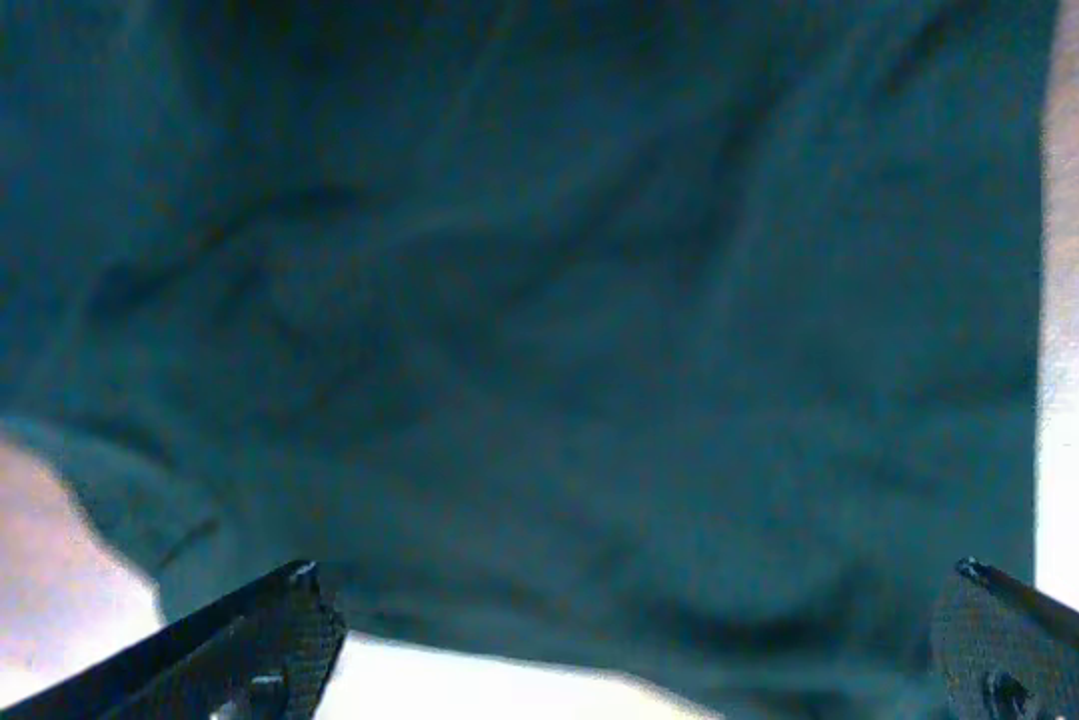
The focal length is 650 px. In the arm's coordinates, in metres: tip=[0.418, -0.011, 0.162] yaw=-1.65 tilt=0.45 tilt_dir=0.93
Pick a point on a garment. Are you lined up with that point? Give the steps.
Garment: pixel (548, 339)
Where the gripper would land: (800, 374)
Error right in the picture: about -0.107 m
Error up in the picture: about 0.007 m
Picture right, in the arm's axes = (cos(yaw), sin(yaw)) = (cos(-1.65), sin(-1.65)) = (-0.079, -0.997)
Picture up, in the arm's axes = (-sin(yaw), cos(yaw)) = (0.997, -0.079)
Move = error right * picture right + error up * picture up = -0.107 * (-0.079, -0.997) + 0.007 * (0.997, -0.079) = (0.015, 0.106) m
Goal = tip + move = (0.418, -0.011) + (0.015, 0.106) = (0.433, 0.095) m
Distance to move = sqrt(0.015^2 + 0.106^2) = 0.107 m
Lined up (within 0.02 m)? 0.107 >= 0.02, so no
